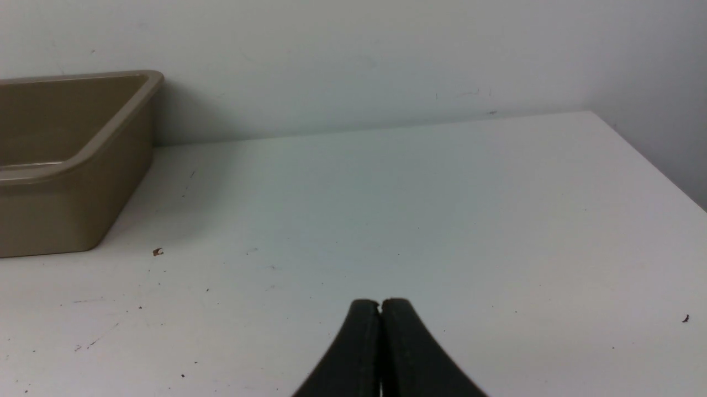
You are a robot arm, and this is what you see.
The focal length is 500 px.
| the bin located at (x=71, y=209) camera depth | 38.4 centimeters |
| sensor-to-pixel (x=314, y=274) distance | 38.0 centimeters |
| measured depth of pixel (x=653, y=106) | 61.0 centimeters |
